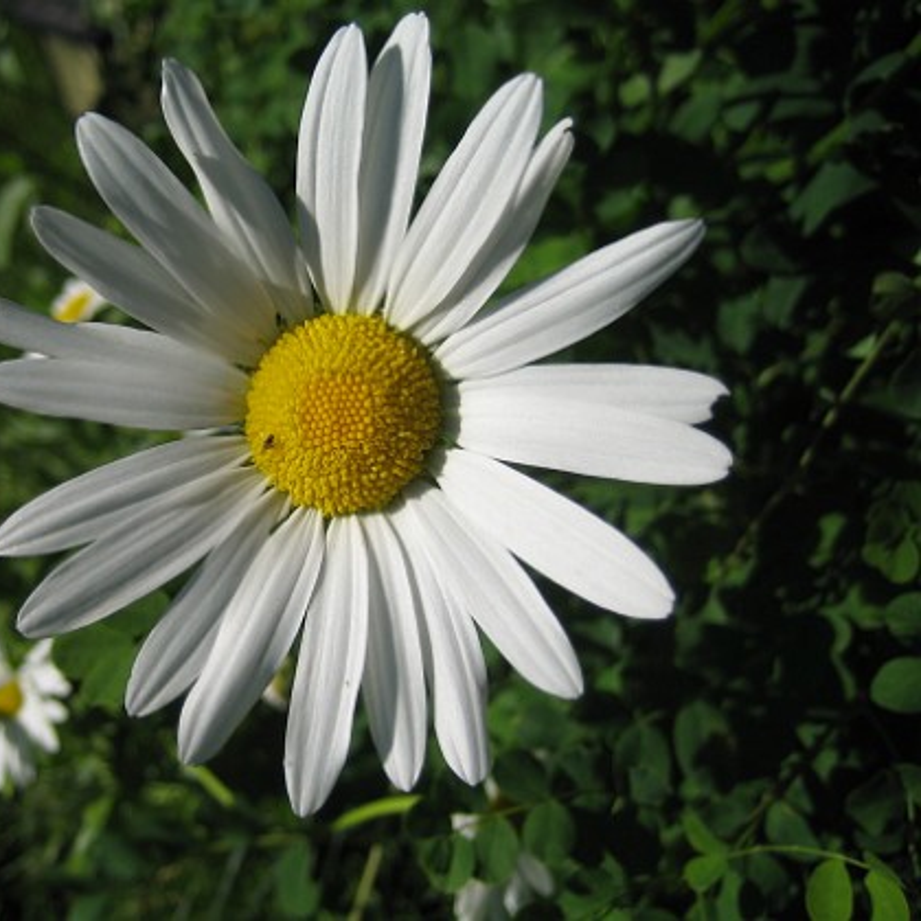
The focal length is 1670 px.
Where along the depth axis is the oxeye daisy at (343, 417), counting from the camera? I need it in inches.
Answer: 5.0 inches
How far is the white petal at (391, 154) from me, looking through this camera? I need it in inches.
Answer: 4.7 inches
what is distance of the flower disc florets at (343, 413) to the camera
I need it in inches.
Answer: 5.0 inches
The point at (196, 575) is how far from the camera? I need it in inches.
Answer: 5.0 inches
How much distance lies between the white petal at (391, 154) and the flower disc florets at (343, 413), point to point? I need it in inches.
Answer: 0.8 inches
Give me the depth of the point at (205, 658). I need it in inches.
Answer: 4.9 inches
